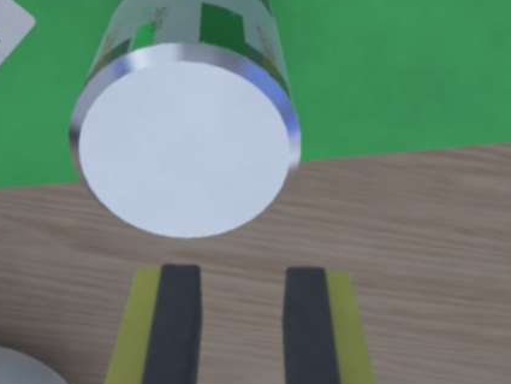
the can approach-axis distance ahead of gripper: 86 millimeters
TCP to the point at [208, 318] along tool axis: 191 millimeters
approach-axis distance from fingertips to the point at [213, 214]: 85 millimeters
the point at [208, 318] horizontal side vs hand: left
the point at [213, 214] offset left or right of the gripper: left 11 millimeters
